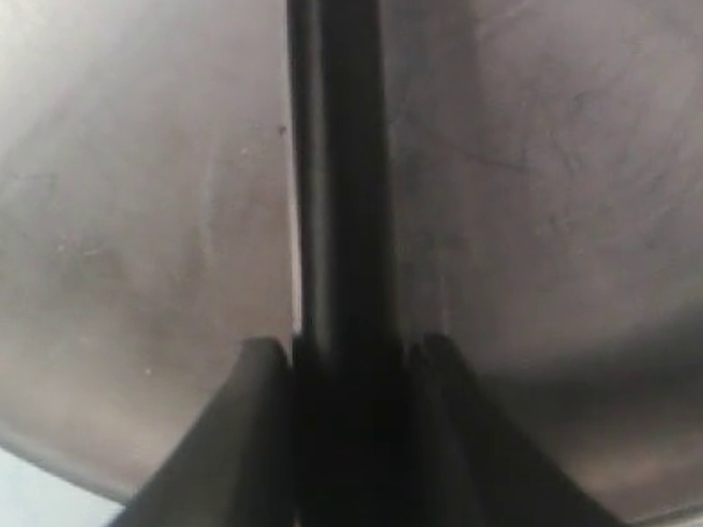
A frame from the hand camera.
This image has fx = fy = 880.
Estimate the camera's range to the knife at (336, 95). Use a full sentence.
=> The camera sees the knife at (336, 95) at a depth of 4.6 in.
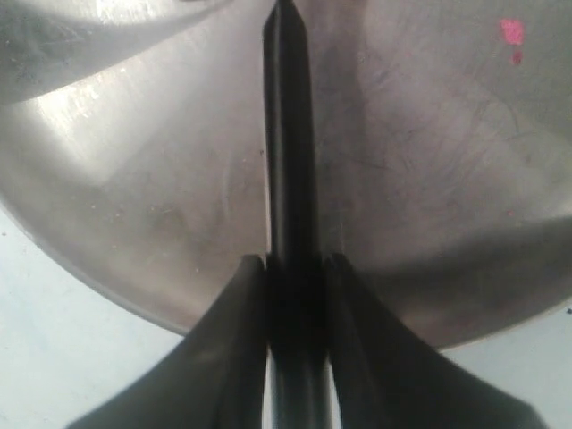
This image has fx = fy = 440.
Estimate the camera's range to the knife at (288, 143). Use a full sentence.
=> The camera sees the knife at (288, 143) at a depth of 4.8 in.
